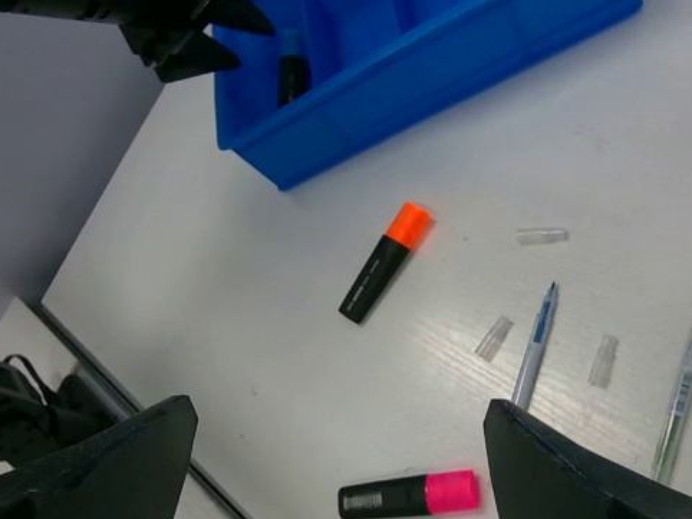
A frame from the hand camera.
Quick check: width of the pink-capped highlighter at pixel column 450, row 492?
2.5 centimetres
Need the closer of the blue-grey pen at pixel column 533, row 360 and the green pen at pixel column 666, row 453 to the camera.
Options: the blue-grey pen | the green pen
the green pen
